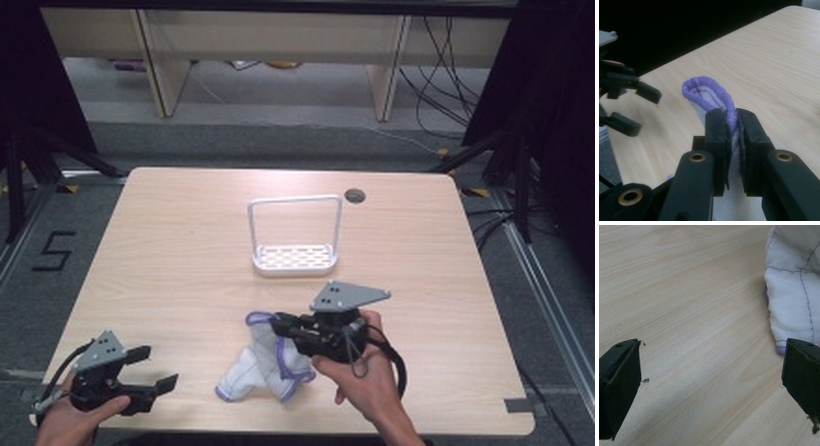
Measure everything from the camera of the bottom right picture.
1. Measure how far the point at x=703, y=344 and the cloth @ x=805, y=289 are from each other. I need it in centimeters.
roughly 10.3 cm
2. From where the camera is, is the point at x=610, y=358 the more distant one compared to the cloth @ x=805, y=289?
no
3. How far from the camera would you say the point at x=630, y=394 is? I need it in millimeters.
roughly 82 mm
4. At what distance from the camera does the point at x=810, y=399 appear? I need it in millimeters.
roughly 78 mm
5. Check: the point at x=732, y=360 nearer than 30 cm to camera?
yes
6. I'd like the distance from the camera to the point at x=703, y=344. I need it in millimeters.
roughly 164 mm
